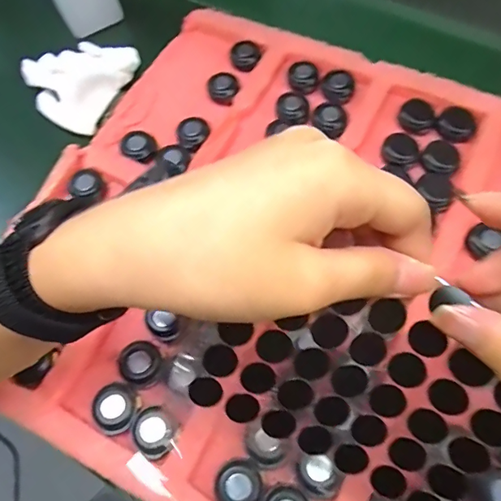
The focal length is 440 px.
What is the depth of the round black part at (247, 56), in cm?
40.3
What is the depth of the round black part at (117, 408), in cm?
28.1
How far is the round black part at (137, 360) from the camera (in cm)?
29.2
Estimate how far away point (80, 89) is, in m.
0.403
